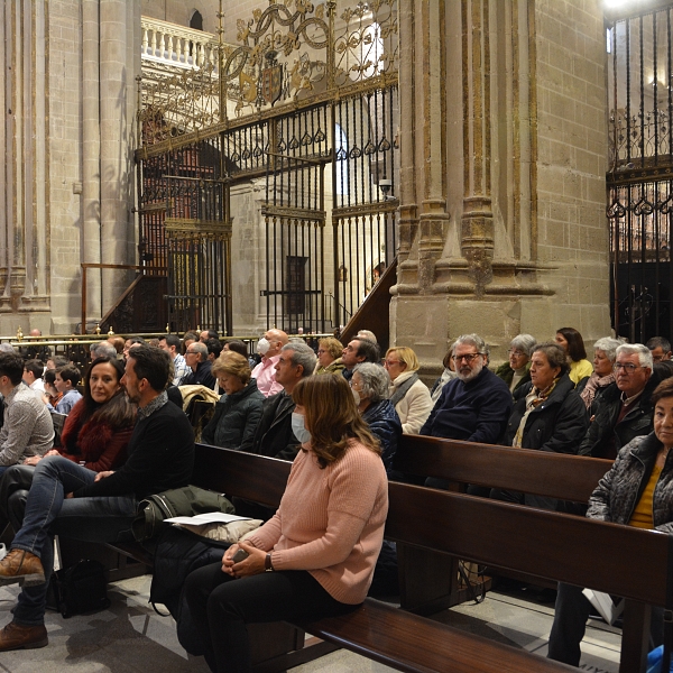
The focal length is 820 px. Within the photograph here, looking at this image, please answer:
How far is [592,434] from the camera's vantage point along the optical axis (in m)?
4.41

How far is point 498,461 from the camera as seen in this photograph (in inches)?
164

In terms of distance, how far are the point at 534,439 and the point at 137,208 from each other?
11908 mm

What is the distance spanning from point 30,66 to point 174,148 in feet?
10.3

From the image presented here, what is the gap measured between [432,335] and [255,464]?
3.89m

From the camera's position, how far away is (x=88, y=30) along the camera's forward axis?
48.3 ft

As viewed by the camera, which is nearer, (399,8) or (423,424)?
(423,424)

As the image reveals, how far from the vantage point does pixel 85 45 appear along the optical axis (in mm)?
14734

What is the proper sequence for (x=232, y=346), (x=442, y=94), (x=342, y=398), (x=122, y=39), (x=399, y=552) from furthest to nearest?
1. (x=122, y=39)
2. (x=442, y=94)
3. (x=232, y=346)
4. (x=399, y=552)
5. (x=342, y=398)

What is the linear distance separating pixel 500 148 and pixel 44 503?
5488 mm

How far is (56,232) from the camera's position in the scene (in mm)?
14812

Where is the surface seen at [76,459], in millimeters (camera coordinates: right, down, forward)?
(-1489, 705, 4691)

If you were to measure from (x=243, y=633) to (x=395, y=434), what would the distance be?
1.64 m

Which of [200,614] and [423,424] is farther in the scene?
[423,424]

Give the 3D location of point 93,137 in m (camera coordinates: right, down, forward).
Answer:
(-4.39, -3.60, 14.80)

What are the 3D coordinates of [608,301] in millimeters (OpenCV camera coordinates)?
(2926, -380, 8797)

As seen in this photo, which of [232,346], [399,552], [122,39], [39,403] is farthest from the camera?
[122,39]

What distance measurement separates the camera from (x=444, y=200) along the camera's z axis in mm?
7762

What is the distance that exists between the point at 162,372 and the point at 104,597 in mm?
1262

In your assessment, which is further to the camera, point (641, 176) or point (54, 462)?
point (641, 176)

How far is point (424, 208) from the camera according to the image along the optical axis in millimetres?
7789

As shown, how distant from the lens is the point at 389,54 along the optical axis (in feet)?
31.9

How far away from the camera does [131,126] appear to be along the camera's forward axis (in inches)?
595
